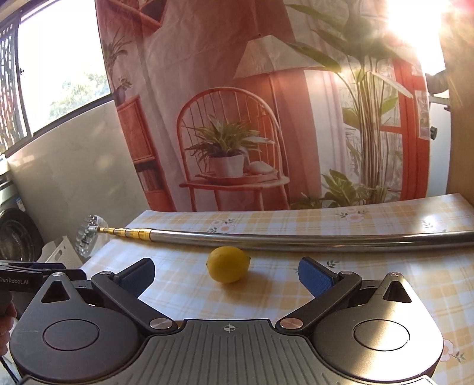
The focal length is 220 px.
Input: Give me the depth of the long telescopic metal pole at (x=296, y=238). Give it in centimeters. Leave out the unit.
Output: 33.4
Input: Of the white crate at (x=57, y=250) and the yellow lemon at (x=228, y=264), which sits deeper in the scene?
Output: white crate
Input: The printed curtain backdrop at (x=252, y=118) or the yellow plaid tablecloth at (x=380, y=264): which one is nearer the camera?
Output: yellow plaid tablecloth
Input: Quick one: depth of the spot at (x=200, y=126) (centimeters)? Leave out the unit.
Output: 77.3
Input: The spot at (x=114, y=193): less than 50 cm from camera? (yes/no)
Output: no
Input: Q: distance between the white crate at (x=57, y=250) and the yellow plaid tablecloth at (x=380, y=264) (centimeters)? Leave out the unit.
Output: 135.9
